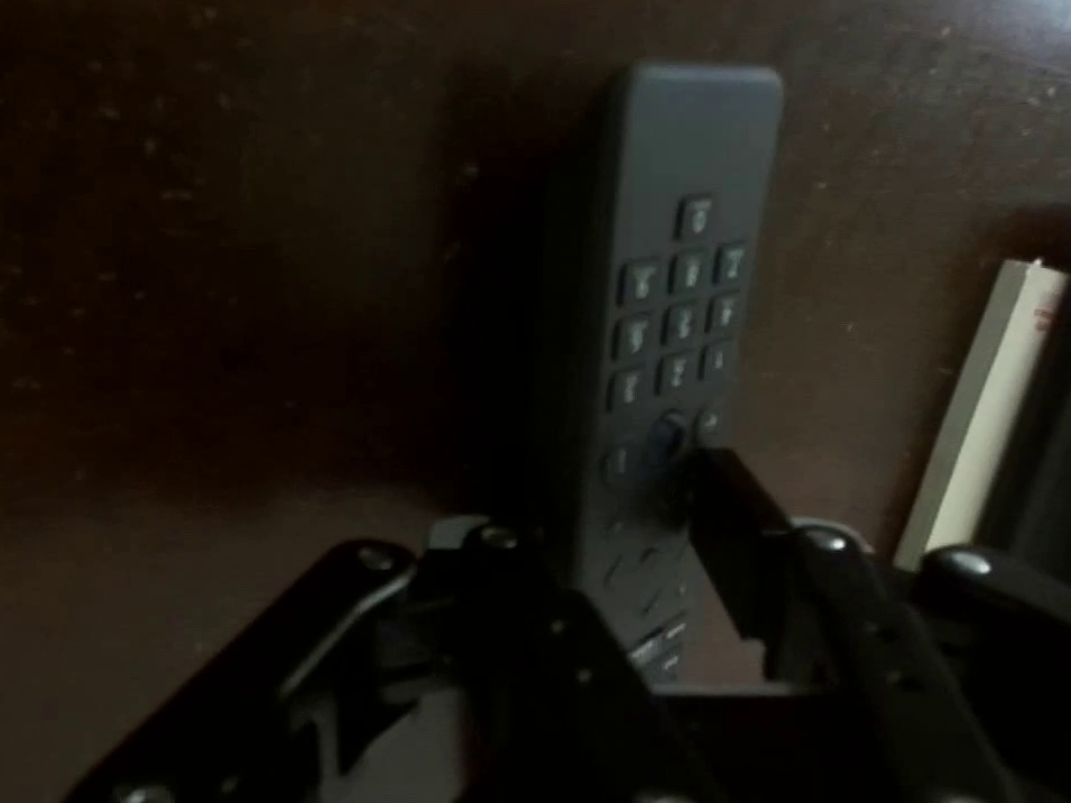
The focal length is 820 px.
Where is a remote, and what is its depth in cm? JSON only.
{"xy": [659, 176], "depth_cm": 13.5}
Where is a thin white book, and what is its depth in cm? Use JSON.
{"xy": [1023, 302], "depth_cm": 23.1}
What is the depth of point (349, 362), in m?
0.152
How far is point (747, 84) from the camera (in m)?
0.139
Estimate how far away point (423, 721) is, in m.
0.189
